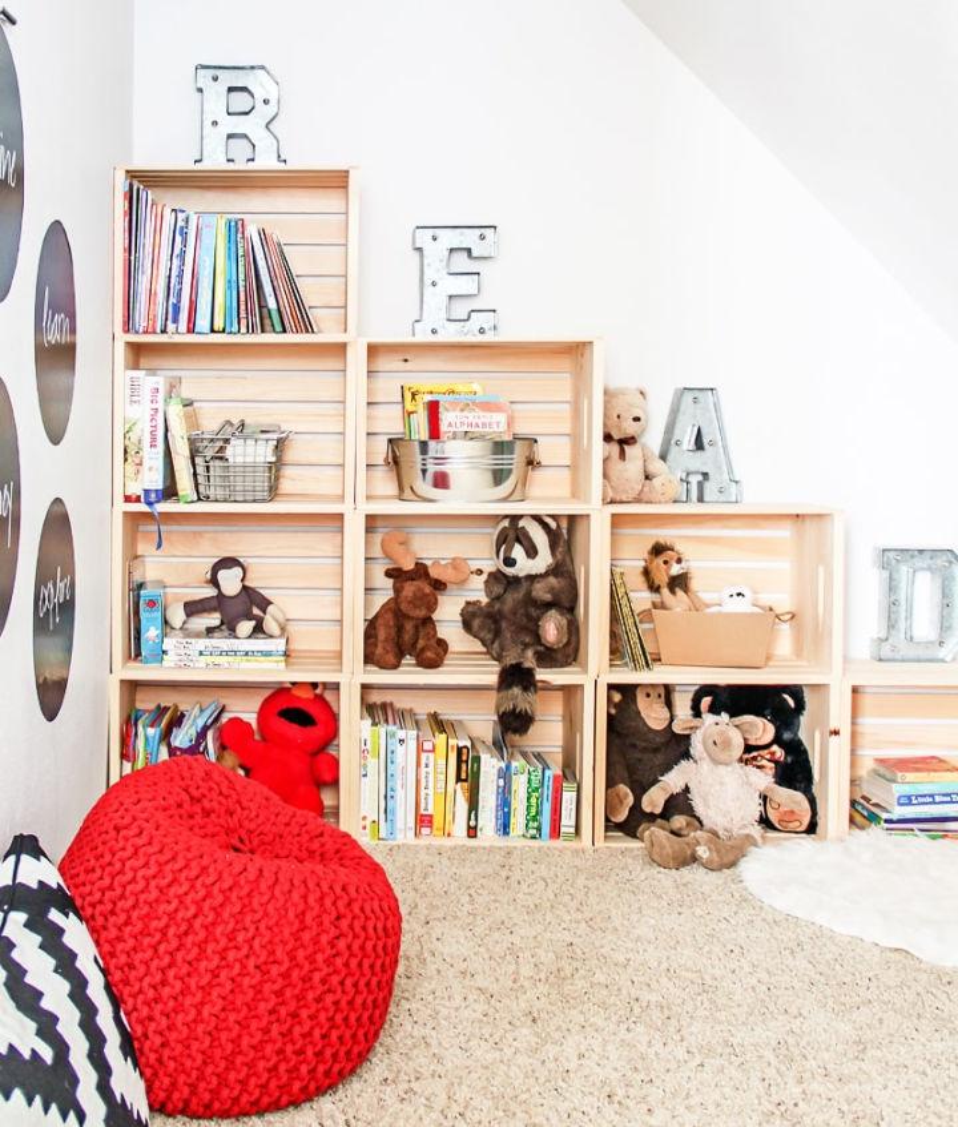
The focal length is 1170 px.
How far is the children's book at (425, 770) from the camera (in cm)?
243.4
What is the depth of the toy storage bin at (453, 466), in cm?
240.2
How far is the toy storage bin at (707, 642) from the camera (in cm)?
245.7
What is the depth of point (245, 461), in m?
2.40
